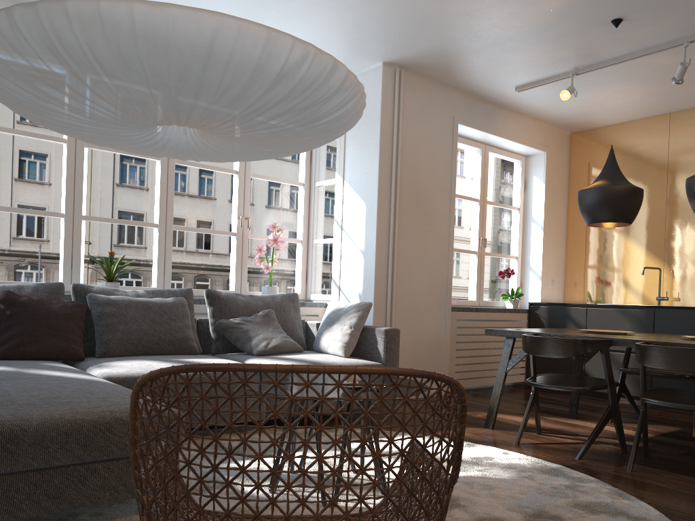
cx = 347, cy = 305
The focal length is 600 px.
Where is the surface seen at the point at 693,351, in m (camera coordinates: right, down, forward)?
(1.64, 0.22, 2.85)

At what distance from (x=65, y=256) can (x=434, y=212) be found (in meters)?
3.01

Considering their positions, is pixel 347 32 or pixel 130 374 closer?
pixel 130 374

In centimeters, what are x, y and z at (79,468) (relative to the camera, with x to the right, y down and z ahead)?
(-90, 55, 202)

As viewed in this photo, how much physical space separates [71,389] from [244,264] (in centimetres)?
291

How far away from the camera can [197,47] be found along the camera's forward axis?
173 centimetres

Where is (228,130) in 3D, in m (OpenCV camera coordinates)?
(-0.44, -0.65, 2.22)

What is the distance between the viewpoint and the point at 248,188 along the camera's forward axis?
5213 mm

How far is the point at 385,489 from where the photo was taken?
260cm

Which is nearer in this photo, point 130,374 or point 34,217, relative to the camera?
point 130,374

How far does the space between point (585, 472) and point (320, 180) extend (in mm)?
30256

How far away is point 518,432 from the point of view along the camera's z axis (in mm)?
3686

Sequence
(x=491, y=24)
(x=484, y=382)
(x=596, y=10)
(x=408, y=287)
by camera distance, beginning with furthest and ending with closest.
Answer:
(x=484, y=382)
(x=408, y=287)
(x=491, y=24)
(x=596, y=10)

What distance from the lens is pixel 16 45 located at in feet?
5.81

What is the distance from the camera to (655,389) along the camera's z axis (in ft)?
10.9

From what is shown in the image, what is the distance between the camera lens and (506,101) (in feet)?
18.8

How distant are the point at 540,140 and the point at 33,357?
5.23 metres

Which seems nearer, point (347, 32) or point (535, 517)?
point (535, 517)

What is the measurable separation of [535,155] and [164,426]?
615 centimetres

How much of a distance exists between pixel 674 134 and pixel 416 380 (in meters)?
5.88

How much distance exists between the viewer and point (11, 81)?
1.95 m

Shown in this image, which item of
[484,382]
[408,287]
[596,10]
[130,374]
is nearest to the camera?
[130,374]

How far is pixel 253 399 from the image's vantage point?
140 inches
